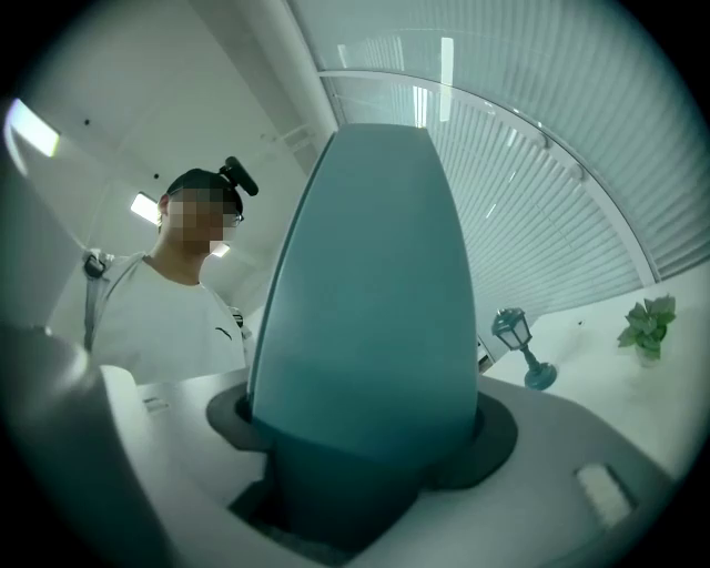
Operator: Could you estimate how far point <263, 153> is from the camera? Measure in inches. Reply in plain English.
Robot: Point <263, 153> is at a depth of 57.7in.
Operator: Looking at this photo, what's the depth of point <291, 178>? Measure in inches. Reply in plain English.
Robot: From where the picture was taken, point <291, 178> is about 75.0in away.
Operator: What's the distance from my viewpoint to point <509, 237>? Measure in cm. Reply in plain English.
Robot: Looking through the camera, point <509, 237> is about 43.2cm away.
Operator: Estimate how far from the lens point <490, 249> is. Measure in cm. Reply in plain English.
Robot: From the viewpoint of this photo, point <490, 249> is 54.5cm away.
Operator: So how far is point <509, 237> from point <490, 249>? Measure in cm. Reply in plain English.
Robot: As the crow flies, point <509, 237> to point <490, 249> is 11.5cm.
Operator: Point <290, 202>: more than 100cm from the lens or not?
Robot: Yes
